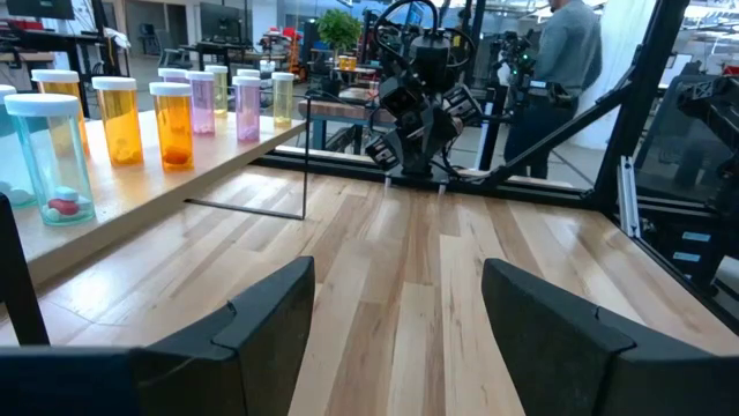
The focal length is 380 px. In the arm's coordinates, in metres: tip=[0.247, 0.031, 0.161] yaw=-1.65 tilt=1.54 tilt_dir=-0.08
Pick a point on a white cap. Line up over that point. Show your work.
White cap: at (24, 104)
Spot straight below the gripper: below the picture
Gap right in the picture ≈ -0.168 m
Gap up in the picture ≈ 0.075 m
Picture right, in the arm's axes = (cos(yaw), sin(yaw)) = (cos(-1.65), sin(-1.65)) = (-0.079, -0.997)
Picture up, in the arm's axes = (-sin(yaw), cos(yaw)) = (0.997, -0.079)
Move = gap right * picture right + gap up * picture up = -0.168 * (-0.079, -0.997) + 0.075 * (0.997, -0.079) = (0.088, 0.162) m
New position = tip + move = (0.247, 0.031) + (0.088, 0.162) = (0.335, 0.193) m
Distance to move = sqrt(0.088^2 + 0.162^2) = 0.184 m
Already lined up (within 0.02 m)? 0.184 >= 0.02, so no
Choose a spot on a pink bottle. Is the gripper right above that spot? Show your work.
Pink bottle: at (245, 82)
Spot straight below the gripper: below the picture
Gap right in the picture ≈ -0.138 m
Gap up in the picture ≈ 0.283 m
Picture right, in the arm's axes = (cos(yaw), sin(yaw)) = (cos(-1.65), sin(-1.65)) = (-0.079, -0.997)
Picture up, in the arm's axes = (-sin(yaw), cos(yaw)) = (0.997, -0.079)
Move = gap right * picture right + gap up * picture up = -0.138 * (-0.079, -0.997) + 0.283 * (0.997, -0.079) = (0.293, 0.115) m
New position = tip + move = (0.247, 0.031) + (0.293, 0.115) = (0.540, 0.146) m
Distance to move = sqrt(0.293^2 + 0.115^2) = 0.315 m
Lined up (within 0.02 m)? 0.315 >= 0.02, so no
